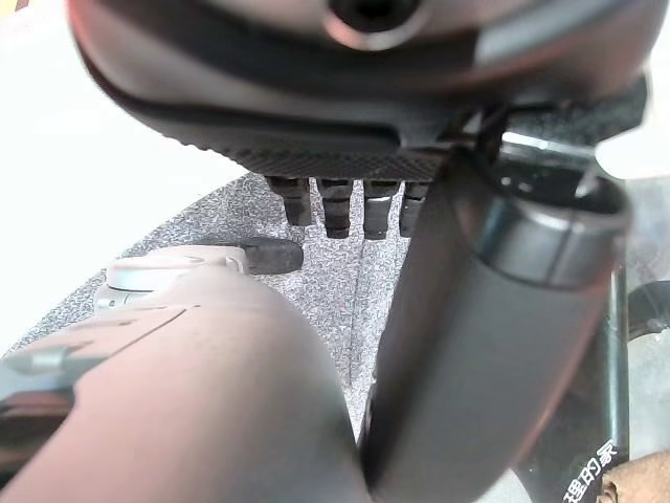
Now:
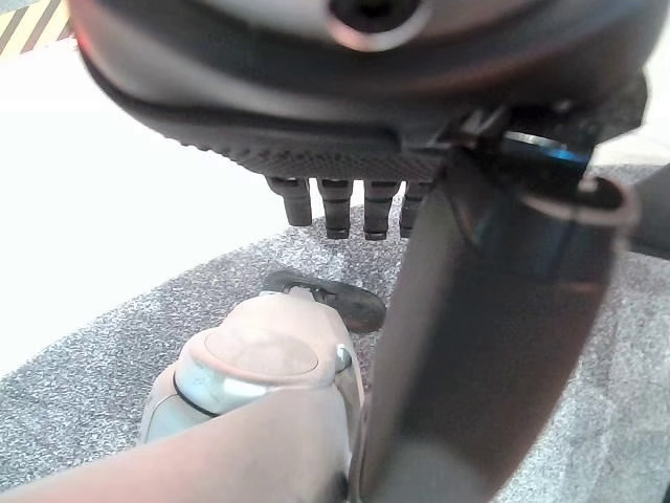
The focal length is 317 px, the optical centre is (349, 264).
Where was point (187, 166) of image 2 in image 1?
[82, 160]
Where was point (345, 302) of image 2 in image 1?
[266, 251]
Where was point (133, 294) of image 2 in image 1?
[69, 290]
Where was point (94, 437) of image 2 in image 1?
hidden
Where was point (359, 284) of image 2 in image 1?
[276, 236]
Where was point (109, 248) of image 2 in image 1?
[31, 254]
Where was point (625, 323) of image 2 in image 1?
hidden
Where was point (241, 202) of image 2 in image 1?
[146, 185]
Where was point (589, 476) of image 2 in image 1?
hidden
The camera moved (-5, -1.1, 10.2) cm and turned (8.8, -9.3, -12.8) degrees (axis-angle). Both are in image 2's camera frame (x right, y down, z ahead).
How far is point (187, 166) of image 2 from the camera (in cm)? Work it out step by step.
Same point in image 1: (82, 160)
Lens distortion: small
With the camera's turn undone = (82, 160) rotated by (-8.8, 9.3, 12.8) degrees = (188, 177)
Disparity in y = 177 - 166 = 11 px
Pixels from centre = 177 - 264 = -87 px
Depth = (focal length · move down - pixels from centre · move ahead) / disparity = (317 · (-1.1) - (-87) · 10.2) / 11 = (-348.7 - (-887.4)) / 11 = 538.7 / 11 = 49.0 cm
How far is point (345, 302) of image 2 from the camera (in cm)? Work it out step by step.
Same point in image 1: (266, 251)
Lens distortion: small
With the camera's turn undone = (266, 251) rotated by (-8.8, 9.3, 12.8) degrees = (318, 287)
Disparity in x = 318 - 345 = -27 px
Pixels from centre = 318 - 349 = -31 px
Depth = (focal length · move right - pixels from centre · move ahead) / disparity = (317 · (-5) - (-31) · 10.2) / (-27) = (-1585 - (-316.2)) / (-27) = -1268.8 / (-27) = 47.0 cm
